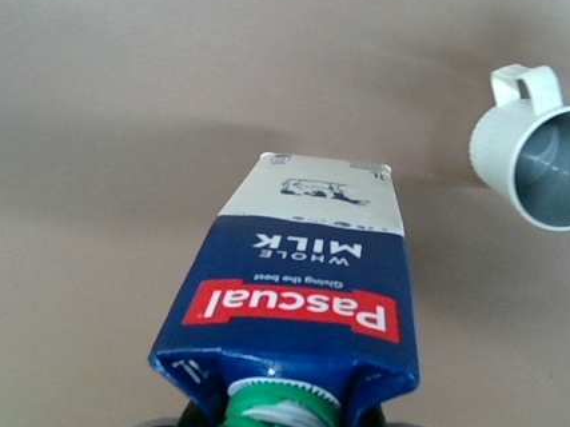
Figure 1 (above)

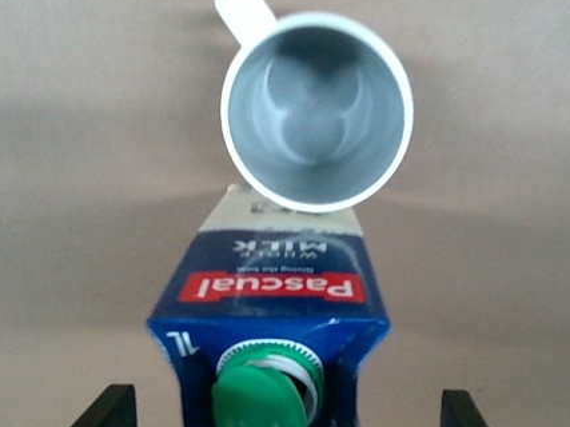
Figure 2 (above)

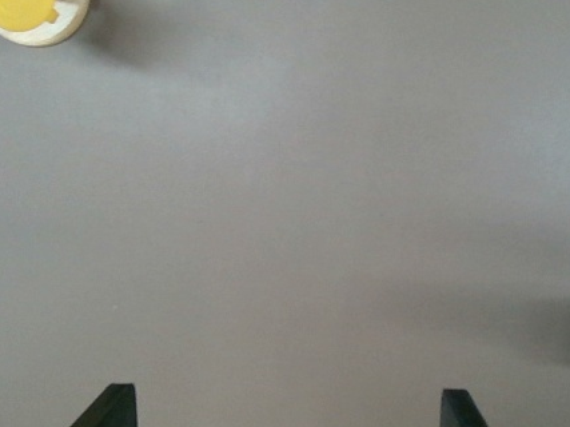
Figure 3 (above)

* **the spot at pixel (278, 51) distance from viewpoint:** 23 inches.
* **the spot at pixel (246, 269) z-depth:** 25 inches.
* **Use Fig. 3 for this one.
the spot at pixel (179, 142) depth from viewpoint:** 25 inches.
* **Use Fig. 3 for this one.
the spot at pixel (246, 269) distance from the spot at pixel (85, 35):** 13 inches.
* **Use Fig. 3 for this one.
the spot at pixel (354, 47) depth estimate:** 23 inches.
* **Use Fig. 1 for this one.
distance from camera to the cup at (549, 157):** 16 inches.
